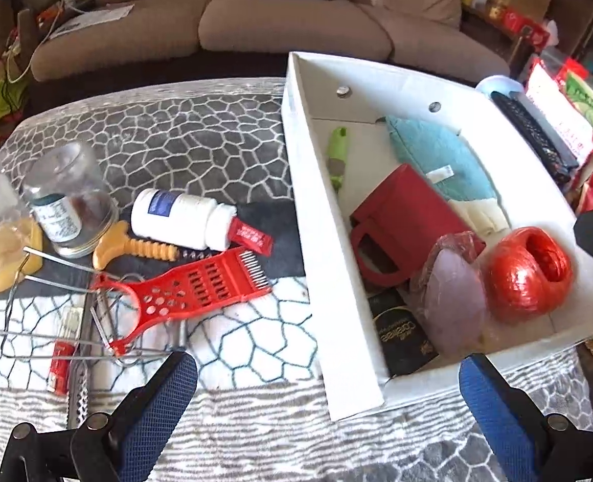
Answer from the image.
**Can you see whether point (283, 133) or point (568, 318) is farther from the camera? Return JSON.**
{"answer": "point (283, 133)"}

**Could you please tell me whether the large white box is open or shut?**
Open

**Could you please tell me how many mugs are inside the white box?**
There is one mug in the white box.

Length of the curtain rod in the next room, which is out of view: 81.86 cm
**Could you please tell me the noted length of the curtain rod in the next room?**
The curtain rod's noted length is 81.86 cm.

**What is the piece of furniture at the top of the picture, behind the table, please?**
A brown sofa

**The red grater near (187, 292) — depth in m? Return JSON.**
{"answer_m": 0.247}

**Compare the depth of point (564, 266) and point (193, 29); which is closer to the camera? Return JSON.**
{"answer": "point (564, 266)"}

